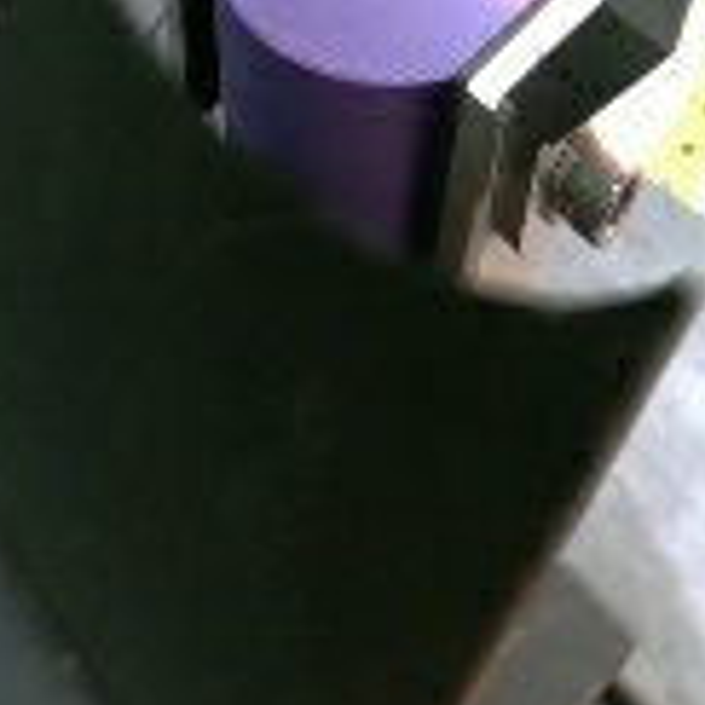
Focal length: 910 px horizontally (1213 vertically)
Which of these is closer to the viewer: the spot at pixel x=632, y=361 or the spot at pixel x=690, y=222?
the spot at pixel x=632, y=361
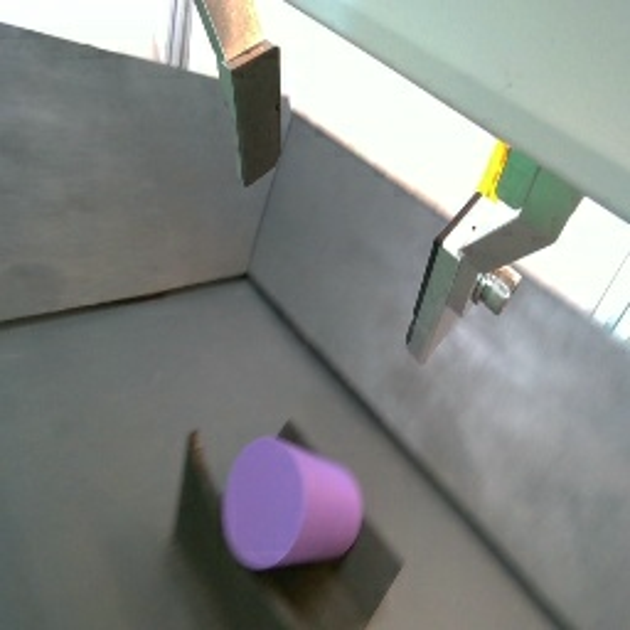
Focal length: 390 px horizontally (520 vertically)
Which of these is closer to the viewer: the spot at pixel x=431, y=390 or the spot at pixel x=190, y=50?
the spot at pixel x=431, y=390
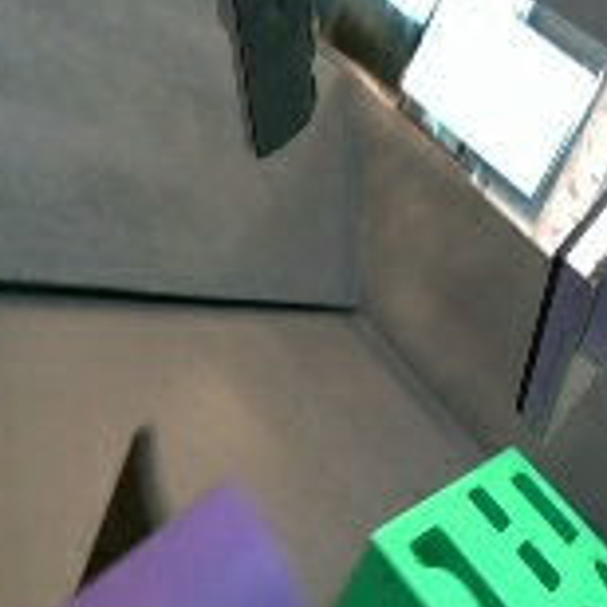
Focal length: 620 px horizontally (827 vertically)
Which of these is closer to the viewer: the spot at pixel x=155, y=360 or the spot at pixel x=451, y=112?
the spot at pixel x=155, y=360
